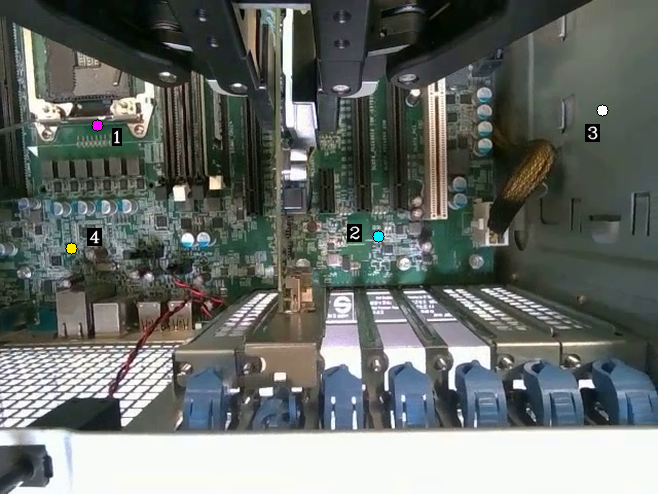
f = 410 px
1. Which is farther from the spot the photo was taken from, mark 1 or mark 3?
It would be mark 1.
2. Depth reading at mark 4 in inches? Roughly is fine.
I'd say 9 inches.
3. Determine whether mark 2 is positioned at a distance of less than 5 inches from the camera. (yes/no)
No.
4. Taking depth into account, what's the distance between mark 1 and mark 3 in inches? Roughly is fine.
Approximately 10 inches.
